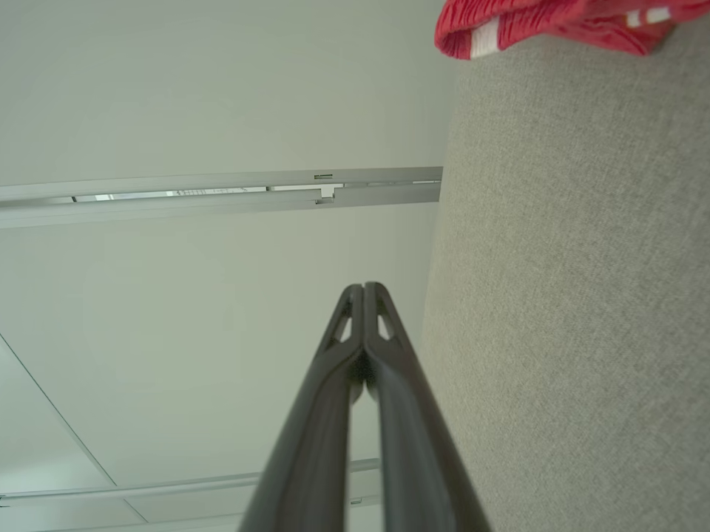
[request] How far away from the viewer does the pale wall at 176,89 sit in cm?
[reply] approx. 55.3 cm
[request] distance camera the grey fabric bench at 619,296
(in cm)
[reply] approx. 16.1 cm
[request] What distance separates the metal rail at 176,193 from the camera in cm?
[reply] approx. 63.9 cm
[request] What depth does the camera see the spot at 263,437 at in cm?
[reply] approx. 101.0 cm
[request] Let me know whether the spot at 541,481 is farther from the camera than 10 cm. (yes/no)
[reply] yes
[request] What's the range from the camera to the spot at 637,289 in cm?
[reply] approx. 15.1 cm
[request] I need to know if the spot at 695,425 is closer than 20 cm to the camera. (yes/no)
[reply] yes
